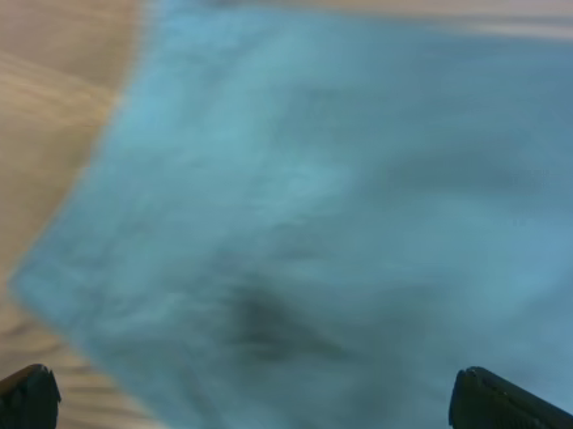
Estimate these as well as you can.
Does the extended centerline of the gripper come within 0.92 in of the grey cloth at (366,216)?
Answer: No
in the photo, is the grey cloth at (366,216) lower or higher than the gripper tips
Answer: Higher
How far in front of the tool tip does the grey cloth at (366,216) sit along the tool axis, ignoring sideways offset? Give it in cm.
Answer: 13.1 cm
